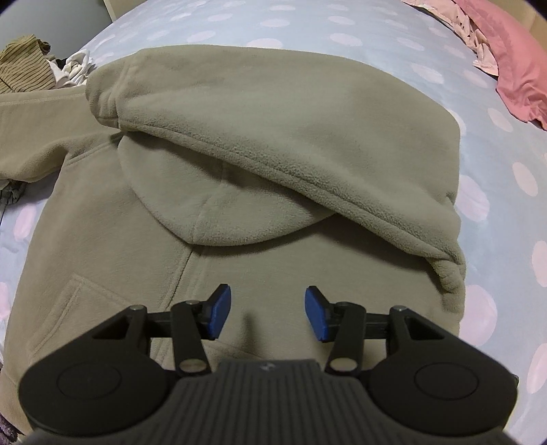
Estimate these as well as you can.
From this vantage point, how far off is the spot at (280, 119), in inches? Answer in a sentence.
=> The camera is 8.0 inches from the spot at (280, 119).
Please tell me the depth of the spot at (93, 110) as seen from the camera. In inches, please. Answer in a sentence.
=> I'd say 8.9 inches.
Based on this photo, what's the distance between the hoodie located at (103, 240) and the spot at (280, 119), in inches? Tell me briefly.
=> Best guess: 8.4 inches.
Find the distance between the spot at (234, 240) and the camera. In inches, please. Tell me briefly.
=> Close to 8.3 inches.
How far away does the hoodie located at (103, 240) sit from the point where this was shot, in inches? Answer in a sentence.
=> The hoodie located at (103, 240) sits about 9.0 inches away.
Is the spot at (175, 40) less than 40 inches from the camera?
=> Yes.
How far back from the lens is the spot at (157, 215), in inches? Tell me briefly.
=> Estimated at 8.6 inches.
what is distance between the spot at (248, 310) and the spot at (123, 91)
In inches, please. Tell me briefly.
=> Close to 10.4 inches.
